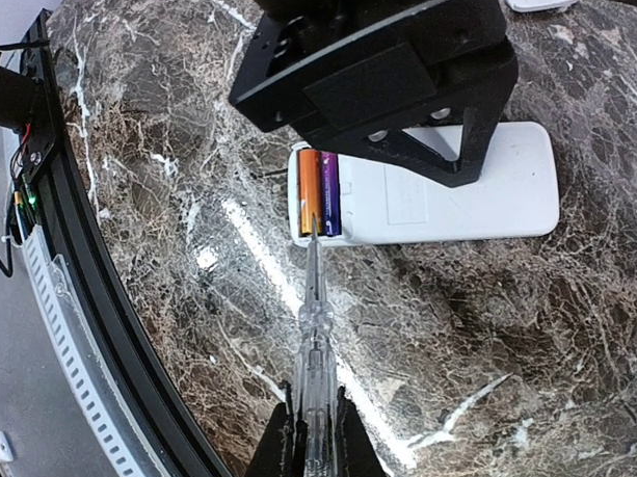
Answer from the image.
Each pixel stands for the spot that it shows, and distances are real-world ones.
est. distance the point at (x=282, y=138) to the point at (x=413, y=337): 13.0 centimeters
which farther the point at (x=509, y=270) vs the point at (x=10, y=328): The point at (x=10, y=328)
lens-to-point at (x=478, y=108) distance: 9.2 centimeters
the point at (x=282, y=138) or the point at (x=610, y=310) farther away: The point at (x=282, y=138)
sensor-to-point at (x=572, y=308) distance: 14.4 centimeters
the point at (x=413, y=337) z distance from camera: 16.9 centimeters
